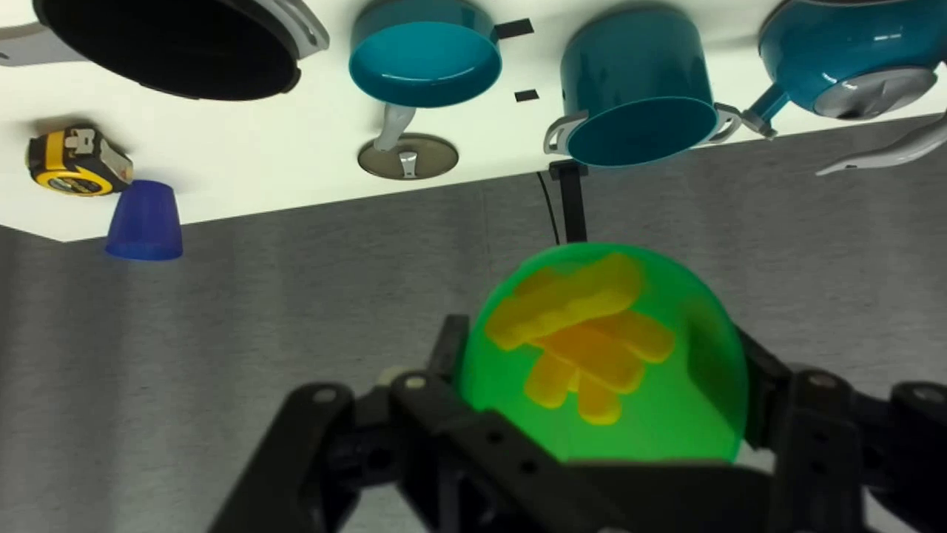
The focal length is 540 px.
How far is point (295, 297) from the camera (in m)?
1.127
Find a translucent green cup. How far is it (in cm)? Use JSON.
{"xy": [650, 422], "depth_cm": 15.0}
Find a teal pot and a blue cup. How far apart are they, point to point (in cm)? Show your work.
Teal pot: pixel (632, 66), depth: about 37.4 cm
Blue cup: pixel (147, 223), depth: about 58.7 cm
Gap in the image plane: about 47.2 cm
Depth gap = 58.7 - 37.4 = 21.3 cm
Straight-line distance = sqrt(gap in the image plane^2 + depth gap^2) = sqrt(47.2^2 + 21.3^2) = 51.8 cm
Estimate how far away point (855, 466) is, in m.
0.084
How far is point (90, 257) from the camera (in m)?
1.201
